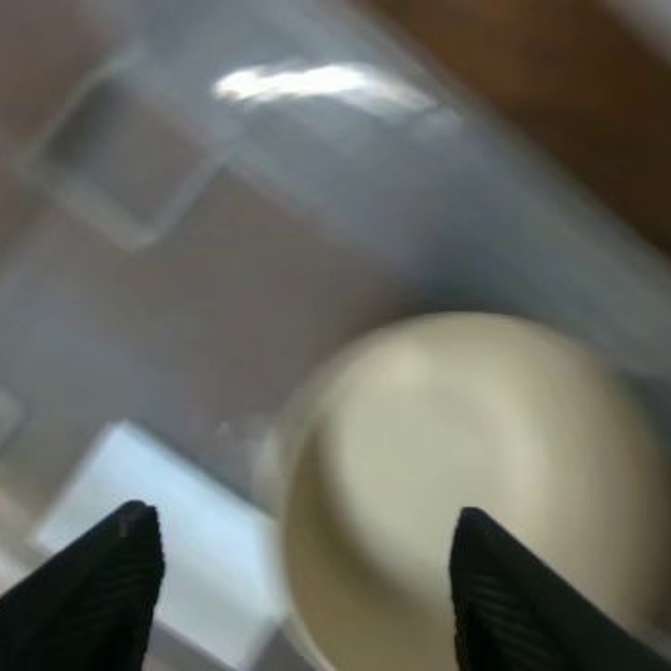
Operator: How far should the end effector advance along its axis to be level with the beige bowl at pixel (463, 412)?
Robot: Around 0.196 meters.
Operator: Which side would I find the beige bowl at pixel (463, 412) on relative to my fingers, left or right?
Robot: Right.
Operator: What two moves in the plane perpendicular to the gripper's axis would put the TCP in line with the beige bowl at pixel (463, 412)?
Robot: Right by 0.084 meters / down by 0.096 meters.
